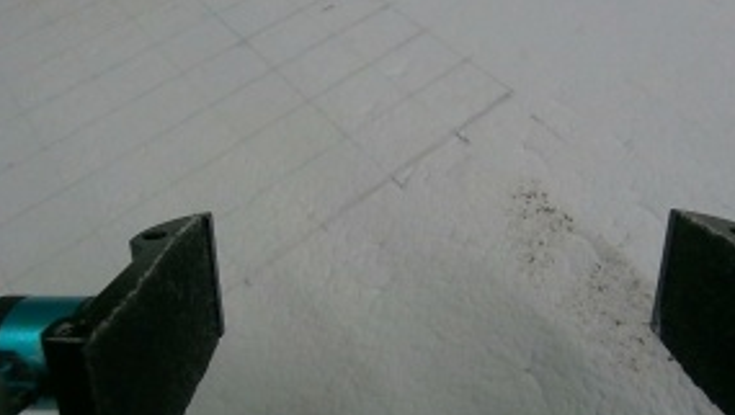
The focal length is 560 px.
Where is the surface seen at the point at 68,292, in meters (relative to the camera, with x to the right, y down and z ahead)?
(-0.074, 0.021, 0.139)

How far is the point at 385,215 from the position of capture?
0.15 m

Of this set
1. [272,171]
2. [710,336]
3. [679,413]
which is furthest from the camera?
[272,171]

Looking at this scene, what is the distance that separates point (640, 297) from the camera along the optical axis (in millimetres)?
128

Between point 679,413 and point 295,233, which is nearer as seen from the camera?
point 679,413

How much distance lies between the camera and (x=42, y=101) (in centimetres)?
18.2

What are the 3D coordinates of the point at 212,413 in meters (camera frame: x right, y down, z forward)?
(-0.033, 0.045, 0.120)

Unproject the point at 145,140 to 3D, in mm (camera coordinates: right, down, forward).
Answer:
(-66, -20, 169)

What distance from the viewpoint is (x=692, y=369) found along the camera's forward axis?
87mm

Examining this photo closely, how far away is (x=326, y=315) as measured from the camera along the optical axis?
0.431ft

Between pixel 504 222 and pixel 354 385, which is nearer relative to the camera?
pixel 354 385

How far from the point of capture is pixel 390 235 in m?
0.14

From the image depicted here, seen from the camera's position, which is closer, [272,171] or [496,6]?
[272,171]

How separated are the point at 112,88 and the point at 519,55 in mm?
131

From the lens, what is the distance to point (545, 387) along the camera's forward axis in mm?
118

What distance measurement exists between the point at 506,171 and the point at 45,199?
128mm

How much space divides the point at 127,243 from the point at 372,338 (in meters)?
0.07

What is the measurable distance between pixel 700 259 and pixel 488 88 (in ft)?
0.32

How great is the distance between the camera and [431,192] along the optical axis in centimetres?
14.9

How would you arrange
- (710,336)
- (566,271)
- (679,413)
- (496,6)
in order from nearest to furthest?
1. (710,336)
2. (679,413)
3. (566,271)
4. (496,6)

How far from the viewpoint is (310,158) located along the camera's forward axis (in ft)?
0.52

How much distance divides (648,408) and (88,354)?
0.348 feet

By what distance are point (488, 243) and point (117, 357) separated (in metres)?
0.09
